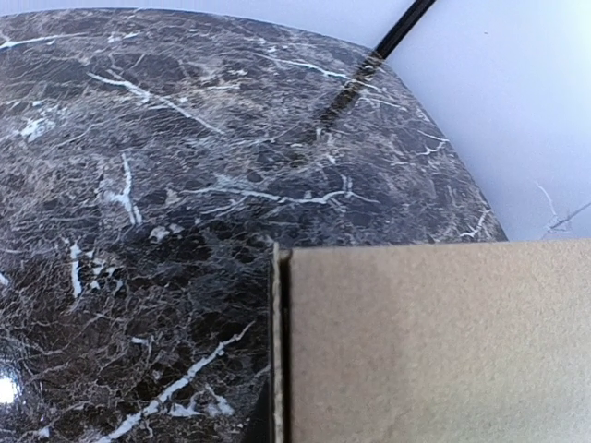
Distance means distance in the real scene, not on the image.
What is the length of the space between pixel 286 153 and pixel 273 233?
10.5cm

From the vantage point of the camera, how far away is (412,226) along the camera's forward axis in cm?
38.6

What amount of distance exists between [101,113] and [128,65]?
3.40 inches

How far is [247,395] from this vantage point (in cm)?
20.1

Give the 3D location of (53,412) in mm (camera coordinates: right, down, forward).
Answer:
(-146, 117, 134)

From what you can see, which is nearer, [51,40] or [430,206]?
[51,40]

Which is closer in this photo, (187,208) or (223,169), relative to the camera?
(187,208)

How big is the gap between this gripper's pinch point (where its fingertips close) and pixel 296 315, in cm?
5.9

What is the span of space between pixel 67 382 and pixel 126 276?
0.284 ft

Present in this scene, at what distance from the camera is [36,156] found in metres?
0.203

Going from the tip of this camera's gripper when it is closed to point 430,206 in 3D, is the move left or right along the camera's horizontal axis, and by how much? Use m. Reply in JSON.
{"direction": "right", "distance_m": 0.207}

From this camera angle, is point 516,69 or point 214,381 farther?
point 516,69

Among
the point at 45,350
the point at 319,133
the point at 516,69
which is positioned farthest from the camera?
the point at 516,69

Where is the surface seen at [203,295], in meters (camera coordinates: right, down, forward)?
(-0.062, 0.054, 0.224)

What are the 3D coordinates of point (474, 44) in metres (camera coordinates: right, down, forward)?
(0.428, -0.409, 0.560)

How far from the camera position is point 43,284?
0.169 metres

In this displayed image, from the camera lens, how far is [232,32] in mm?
425

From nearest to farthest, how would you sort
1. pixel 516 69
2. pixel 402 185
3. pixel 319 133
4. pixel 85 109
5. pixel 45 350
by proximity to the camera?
1. pixel 45 350
2. pixel 85 109
3. pixel 319 133
4. pixel 402 185
5. pixel 516 69

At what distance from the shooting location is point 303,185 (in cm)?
32.8

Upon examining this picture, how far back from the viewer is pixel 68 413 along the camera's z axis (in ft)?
0.456

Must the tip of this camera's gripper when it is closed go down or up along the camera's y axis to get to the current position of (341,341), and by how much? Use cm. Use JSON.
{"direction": "up", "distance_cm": 3.6}

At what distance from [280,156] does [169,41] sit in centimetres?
22.2

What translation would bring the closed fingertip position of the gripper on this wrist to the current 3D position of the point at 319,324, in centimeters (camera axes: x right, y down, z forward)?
(0.2, -3.8, -4.5)

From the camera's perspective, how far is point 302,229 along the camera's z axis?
29.8cm

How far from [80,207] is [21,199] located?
5.2 centimetres

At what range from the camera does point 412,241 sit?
37.0 cm

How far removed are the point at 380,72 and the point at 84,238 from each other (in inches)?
25.35
